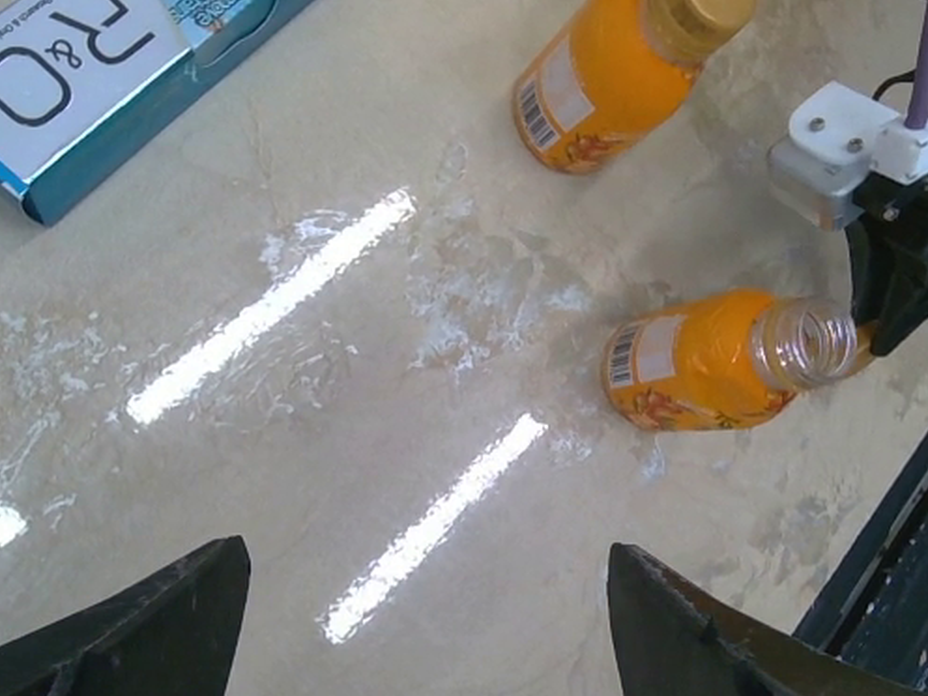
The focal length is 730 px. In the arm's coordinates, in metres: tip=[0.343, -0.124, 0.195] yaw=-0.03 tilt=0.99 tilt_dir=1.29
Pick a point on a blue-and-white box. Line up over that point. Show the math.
Blue-and-white box: at (64, 85)
Spot straight below the gripper: (292, 531)
Gap right in the image ≈ -0.091 m
Gap up in the image ≈ 0.159 m
Image right, in the arm's axes = (cos(yaw), sin(yaw)) = (cos(-0.03), sin(-0.03)) = (1.000, -0.030)
Image up, in the arm's axes = (-sin(yaw), cos(yaw)) = (0.030, 1.000)
Move = gap right × image right + gap up × image up = -0.091 × (1.000, -0.030) + 0.159 × (0.030, 1.000) = (-0.086, 0.162) m
Goal = tip + move = (0.343, -0.124) + (-0.086, 0.162) = (0.257, 0.038) m
Length of the move = √((-0.086)² + 0.162²) = 0.183 m
Lined up already (within 0.02 m)? 0.183 ≥ 0.02, so no
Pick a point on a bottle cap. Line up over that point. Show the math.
Bottle cap: at (696, 17)
Spot straight below the gripper: (292, 531)
Gap right in the image ≈ 0.129 m
Gap up in the image ≈ 0.196 m
Image right, in the arm's axes = (cos(yaw), sin(yaw)) = (cos(-0.03), sin(-0.03)) = (1.000, -0.030)
Image up, in the arm's axes = (-sin(yaw), cos(yaw)) = (0.030, 1.000)
Move = gap right × image right + gap up × image up = 0.129 × (1.000, -0.030) + 0.196 × (0.030, 1.000) = (0.135, 0.192) m
Goal = tip + move = (0.343, -0.124) + (0.135, 0.192) = (0.478, 0.068) m
Length of the move = √(0.135² + 0.192²) = 0.235 m
Lined up already (within 0.02 m)? 0.235 ≥ 0.02, so no
